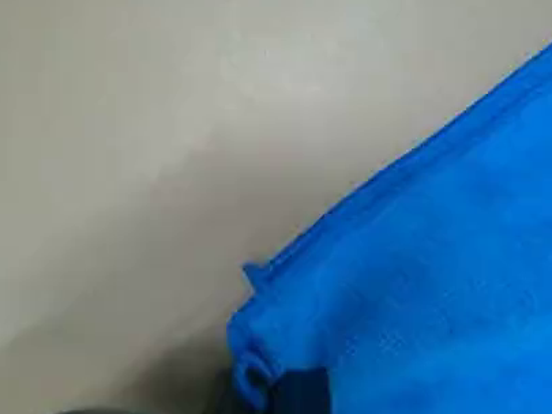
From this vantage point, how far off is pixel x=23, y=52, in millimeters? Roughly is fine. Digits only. 203
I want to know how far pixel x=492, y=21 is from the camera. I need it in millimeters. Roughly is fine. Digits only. 195
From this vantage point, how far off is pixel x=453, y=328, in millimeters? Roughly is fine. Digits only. 192
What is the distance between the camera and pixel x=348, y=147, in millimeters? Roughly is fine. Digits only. 201
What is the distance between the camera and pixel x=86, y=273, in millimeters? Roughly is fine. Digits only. 209
